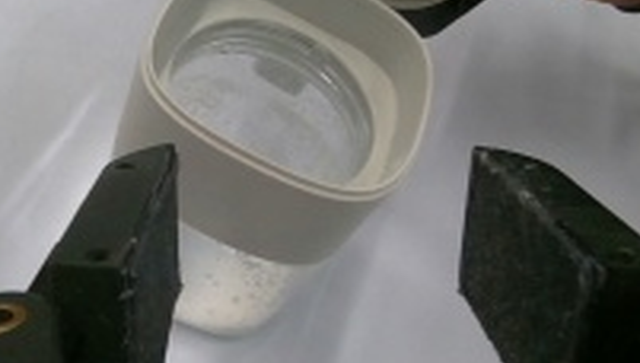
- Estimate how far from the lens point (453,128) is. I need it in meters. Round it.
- 0.34 m
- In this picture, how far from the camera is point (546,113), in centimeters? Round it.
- 37 cm
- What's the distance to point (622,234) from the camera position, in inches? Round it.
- 3 in
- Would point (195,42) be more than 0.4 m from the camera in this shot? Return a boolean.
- false
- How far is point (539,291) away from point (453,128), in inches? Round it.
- 10 in
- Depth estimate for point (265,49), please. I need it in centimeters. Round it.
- 21 cm
